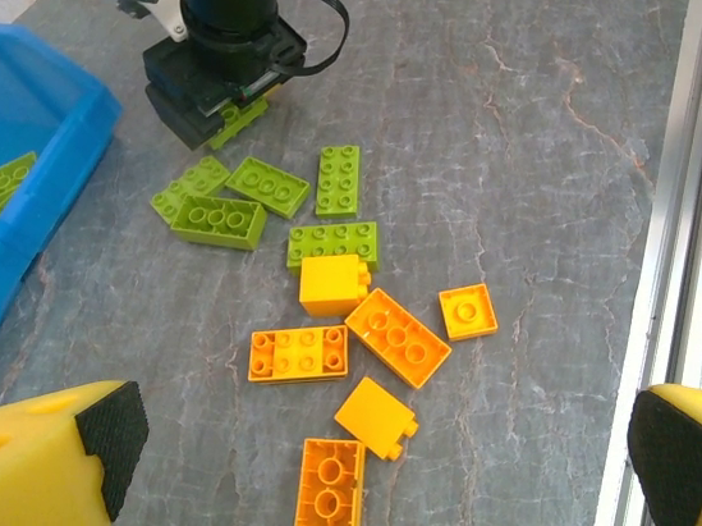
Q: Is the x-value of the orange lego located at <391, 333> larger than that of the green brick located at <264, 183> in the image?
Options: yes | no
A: yes
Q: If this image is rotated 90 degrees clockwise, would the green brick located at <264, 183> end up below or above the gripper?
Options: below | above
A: above
